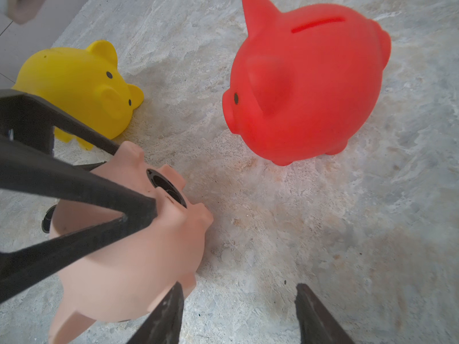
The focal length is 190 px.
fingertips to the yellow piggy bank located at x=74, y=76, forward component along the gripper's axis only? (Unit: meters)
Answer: 0.175
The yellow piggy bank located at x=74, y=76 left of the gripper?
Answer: yes
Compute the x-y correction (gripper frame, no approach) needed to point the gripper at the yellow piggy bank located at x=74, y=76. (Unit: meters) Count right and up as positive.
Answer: [-0.183, 0.090]
